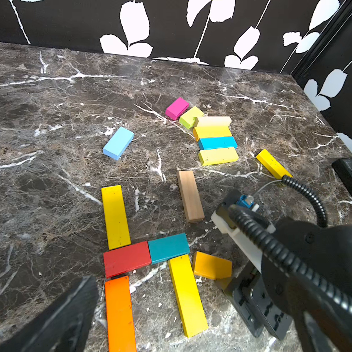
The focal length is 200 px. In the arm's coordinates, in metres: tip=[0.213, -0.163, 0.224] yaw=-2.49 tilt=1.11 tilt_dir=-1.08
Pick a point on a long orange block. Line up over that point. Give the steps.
Long orange block: pixel (120, 314)
Where the gripper would land: (140, 306)
Error right in the picture ≈ -0.024 m
Error up in the picture ≈ -0.008 m
Picture right, in the arm's axes = (cos(yaw), sin(yaw)) = (cos(-2.49), sin(-2.49)) = (-0.795, -0.606)
Picture up, in the arm's axes = (-sin(yaw), cos(yaw)) = (0.606, -0.795)
Move = error right * picture right + error up * picture up = -0.024 * (-0.795, -0.606) + (-0.008) * (0.606, -0.795) = (0.014, 0.021) m
Goal = tip + move = (0.213, -0.163) + (0.014, 0.021) = (0.227, -0.142) m
Length of the move = sqrt(0.014^2 + 0.021^2) = 0.025 m
Lined up to begin with (within 0.02 m)? 0.025 >= 0.02, so no
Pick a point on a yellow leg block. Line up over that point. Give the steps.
Yellow leg block: pixel (187, 295)
Where the gripper would land: (140, 306)
Error right in the picture ≈ 0.062 m
Error up in the picture ≈ 0.012 m
Picture right, in the arm's axes = (cos(yaw), sin(yaw)) = (cos(-2.49), sin(-2.49)) = (-0.795, -0.606)
Picture up, in the arm's axes = (-sin(yaw), cos(yaw)) = (0.606, -0.795)
Move = error right * picture right + error up * picture up = 0.062 * (-0.795, -0.606) + 0.012 * (0.606, -0.795) = (-0.042, -0.047) m
Goal = tip + move = (0.213, -0.163) + (-0.042, -0.047) = (0.171, -0.210) m
Length of the move = sqrt((-0.042)^2 + (-0.047)^2) = 0.063 m
Lined up to begin with (within 0.02 m)? 0.063 >= 0.02, so no
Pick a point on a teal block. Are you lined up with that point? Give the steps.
Teal block: pixel (168, 247)
Where the gripper would land: (140, 306)
Error right in the picture ≈ 0.031 m
Error up in the picture ≈ 0.071 m
Picture right, in the arm's axes = (cos(yaw), sin(yaw)) = (cos(-2.49), sin(-2.49)) = (-0.795, -0.606)
Picture up, in the arm's axes = (-sin(yaw), cos(yaw)) = (0.606, -0.795)
Move = error right * picture right + error up * picture up = 0.031 * (-0.795, -0.606) + 0.071 * (0.606, -0.795) = (0.018, -0.075) m
Goal = tip + move = (0.213, -0.163) + (0.018, -0.075) = (0.231, -0.238) m
Length of the move = sqrt(0.018^2 + (-0.075)^2) = 0.077 m
Lined up (within 0.02 m)? 0.077 >= 0.02, so no
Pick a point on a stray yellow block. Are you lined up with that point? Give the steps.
Stray yellow block: pixel (272, 163)
Where the gripper would land: (140, 306)
Error right in the picture ≈ 0.269 m
Error up in the picture ≈ 0.267 m
Picture right, in the arm's axes = (cos(yaw), sin(yaw)) = (cos(-2.49), sin(-2.49)) = (-0.795, -0.606)
Picture up, in the arm's axes = (-sin(yaw), cos(yaw)) = (0.606, -0.795)
Move = error right * picture right + error up * picture up = 0.269 * (-0.795, -0.606) + 0.267 * (0.606, -0.795) = (-0.052, -0.375) m
Goal = tip + move = (0.213, -0.163) + (-0.052, -0.375) = (0.161, -0.538) m
Length of the move = sqrt((-0.052)^2 + (-0.375)^2) = 0.379 m
Lined up (within 0.02 m)? 0.379 >= 0.02, so no
